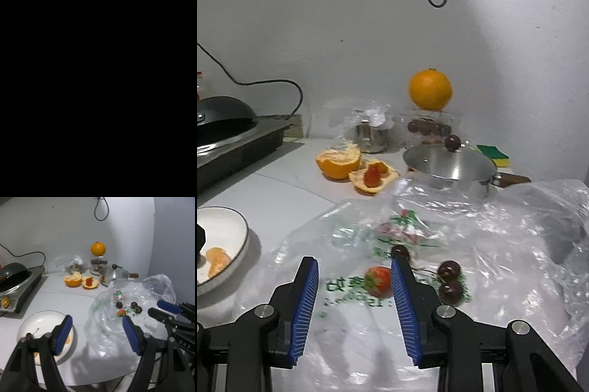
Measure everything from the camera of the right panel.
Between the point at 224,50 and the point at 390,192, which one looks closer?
the point at 390,192

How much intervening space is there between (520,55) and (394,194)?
541 millimetres

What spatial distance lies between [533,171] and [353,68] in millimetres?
589

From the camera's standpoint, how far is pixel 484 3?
484 millimetres

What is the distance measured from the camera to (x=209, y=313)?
0.201 m

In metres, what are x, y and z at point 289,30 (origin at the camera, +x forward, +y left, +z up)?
(0.604, 0.291, 0.505)

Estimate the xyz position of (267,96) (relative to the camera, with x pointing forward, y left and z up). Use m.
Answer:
(0.717, 0.402, 0.332)

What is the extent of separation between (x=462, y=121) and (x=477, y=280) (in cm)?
48.8

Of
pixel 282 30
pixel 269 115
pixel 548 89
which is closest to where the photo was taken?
pixel 548 89

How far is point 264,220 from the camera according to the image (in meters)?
0.363

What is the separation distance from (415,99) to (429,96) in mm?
36

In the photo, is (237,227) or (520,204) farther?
(237,227)

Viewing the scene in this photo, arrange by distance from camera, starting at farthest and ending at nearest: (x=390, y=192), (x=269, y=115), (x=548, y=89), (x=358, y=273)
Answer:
(x=269, y=115) > (x=548, y=89) > (x=390, y=192) > (x=358, y=273)

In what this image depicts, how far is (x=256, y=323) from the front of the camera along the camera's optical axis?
6.5 centimetres

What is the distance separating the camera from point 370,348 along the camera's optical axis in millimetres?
202

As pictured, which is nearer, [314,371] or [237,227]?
[314,371]

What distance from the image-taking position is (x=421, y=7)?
0.523 m

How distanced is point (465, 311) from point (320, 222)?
0.185m

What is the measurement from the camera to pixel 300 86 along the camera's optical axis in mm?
687

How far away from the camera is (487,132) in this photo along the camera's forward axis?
64.8 centimetres

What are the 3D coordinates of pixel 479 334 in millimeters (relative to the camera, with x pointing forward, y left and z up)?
(73, -31, -46)

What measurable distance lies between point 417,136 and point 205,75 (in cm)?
84.1

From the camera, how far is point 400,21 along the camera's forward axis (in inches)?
21.77
